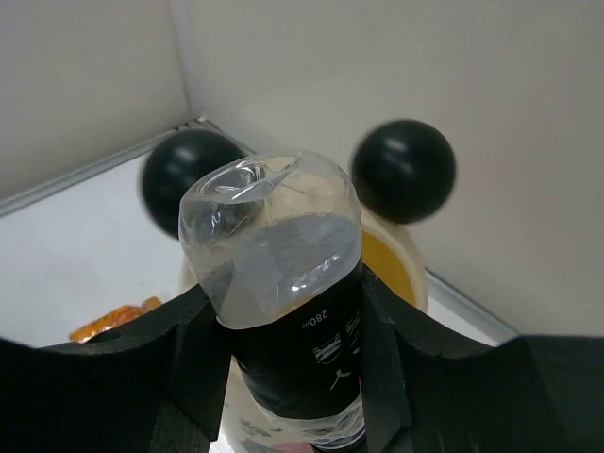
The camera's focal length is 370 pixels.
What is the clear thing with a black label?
It is a transparent plastic bottle with 280 ml printed on its label.

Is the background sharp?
No, the background is somewhat blurry and the scene is dimly lit.

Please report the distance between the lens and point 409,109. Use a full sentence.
Point 409,109 sits 517 millimetres from the camera.

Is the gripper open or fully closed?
Partly open, around an object

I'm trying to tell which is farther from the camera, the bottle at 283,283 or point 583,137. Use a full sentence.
Of the bottle at 283,283 and point 583,137, the one farther from the camera is point 583,137.

